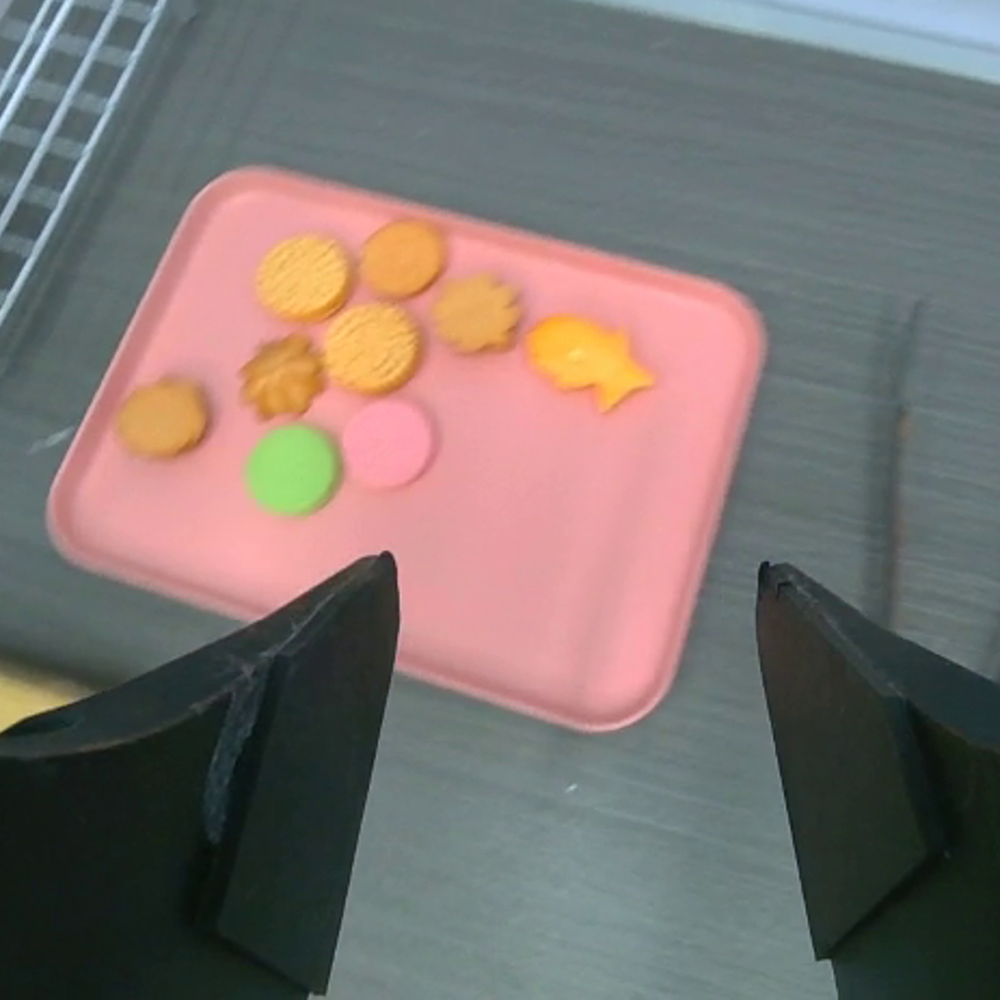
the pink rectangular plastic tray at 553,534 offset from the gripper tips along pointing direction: 15.1 cm
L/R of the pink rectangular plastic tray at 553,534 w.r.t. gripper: Left
